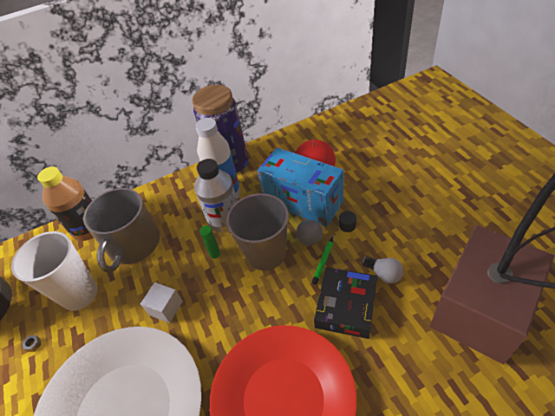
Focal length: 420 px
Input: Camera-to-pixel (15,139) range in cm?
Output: 87.7 cm
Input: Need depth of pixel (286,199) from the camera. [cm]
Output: 66.6 cm
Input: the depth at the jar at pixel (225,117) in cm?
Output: 66.1 cm
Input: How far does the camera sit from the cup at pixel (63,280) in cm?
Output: 55.4 cm
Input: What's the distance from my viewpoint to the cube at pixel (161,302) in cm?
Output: 56.8 cm
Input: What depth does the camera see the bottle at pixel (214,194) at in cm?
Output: 61.1 cm
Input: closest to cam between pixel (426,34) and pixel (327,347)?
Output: Pixel (327,347)
